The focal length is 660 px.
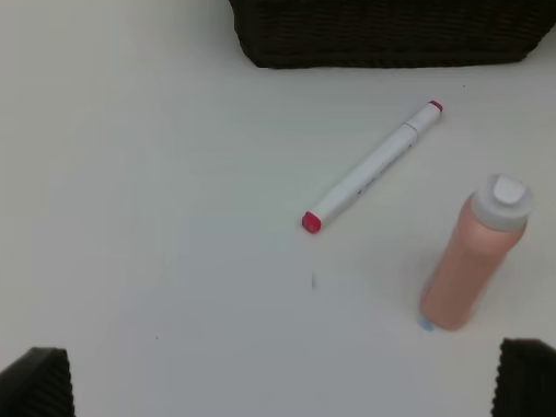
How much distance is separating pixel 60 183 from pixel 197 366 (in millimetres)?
156

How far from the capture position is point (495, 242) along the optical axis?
0.33m

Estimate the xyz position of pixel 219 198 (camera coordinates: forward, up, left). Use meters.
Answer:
(0.447, 0.007, 0.040)

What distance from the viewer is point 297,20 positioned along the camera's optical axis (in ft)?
1.51

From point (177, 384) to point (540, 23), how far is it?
360 mm

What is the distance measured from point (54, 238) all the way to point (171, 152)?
98 mm

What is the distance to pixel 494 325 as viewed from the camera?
1.382ft

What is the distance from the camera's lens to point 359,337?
40.6 cm

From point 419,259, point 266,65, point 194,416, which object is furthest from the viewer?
point 266,65

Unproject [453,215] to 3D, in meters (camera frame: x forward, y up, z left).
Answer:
(0.460, -0.004, -0.121)

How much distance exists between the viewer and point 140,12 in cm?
52.9

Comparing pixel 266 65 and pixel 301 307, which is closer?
pixel 301 307

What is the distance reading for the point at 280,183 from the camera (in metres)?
0.46

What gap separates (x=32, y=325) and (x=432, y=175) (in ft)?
0.93

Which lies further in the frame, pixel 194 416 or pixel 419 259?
pixel 419 259

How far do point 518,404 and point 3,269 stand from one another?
0.36 m

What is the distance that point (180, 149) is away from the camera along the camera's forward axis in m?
0.46

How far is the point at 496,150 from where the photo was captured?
489 millimetres

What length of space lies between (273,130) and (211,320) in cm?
15.1

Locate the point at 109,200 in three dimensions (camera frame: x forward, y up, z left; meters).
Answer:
(0.439, 0.005, 0.111)

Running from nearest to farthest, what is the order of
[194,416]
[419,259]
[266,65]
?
1. [194,416]
2. [419,259]
3. [266,65]

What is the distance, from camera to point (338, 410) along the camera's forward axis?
38.3 centimetres
